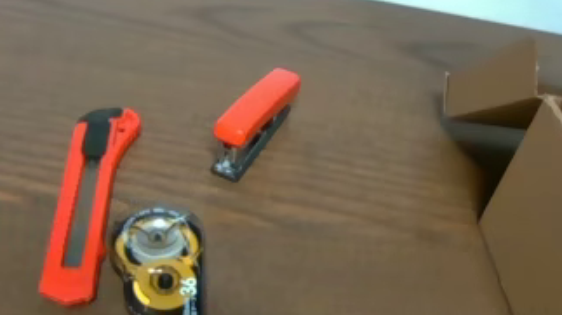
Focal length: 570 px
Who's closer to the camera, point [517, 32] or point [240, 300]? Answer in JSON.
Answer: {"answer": "point [240, 300]"}
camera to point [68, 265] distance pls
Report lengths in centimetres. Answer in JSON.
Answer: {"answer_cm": 28}
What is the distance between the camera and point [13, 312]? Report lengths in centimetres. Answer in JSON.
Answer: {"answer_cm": 26}
